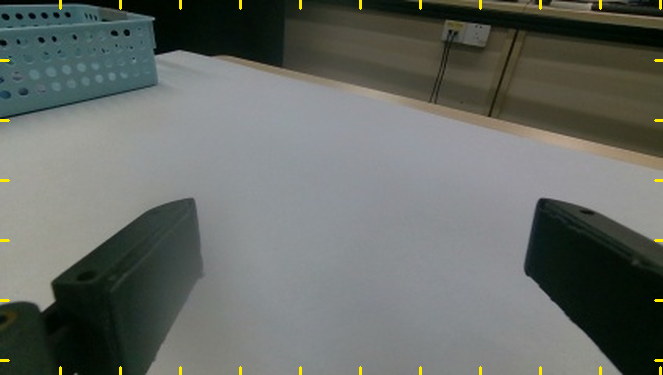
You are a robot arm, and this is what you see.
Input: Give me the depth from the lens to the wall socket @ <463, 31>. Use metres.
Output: About 1.31 m.
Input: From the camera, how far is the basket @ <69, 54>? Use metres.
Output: About 0.37 m.
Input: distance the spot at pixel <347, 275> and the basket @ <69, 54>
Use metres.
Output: About 0.39 m.
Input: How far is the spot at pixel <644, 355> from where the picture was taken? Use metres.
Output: About 0.06 m.
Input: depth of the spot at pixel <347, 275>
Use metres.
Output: About 0.20 m.
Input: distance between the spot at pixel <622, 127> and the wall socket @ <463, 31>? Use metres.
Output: About 0.68 m.
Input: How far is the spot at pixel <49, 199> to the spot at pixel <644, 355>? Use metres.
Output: About 0.31 m.
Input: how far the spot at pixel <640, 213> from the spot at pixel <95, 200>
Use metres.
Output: About 0.41 m.
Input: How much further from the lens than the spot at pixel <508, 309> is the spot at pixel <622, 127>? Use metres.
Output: About 1.06 m.
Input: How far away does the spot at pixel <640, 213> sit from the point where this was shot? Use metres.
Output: About 0.27 m.
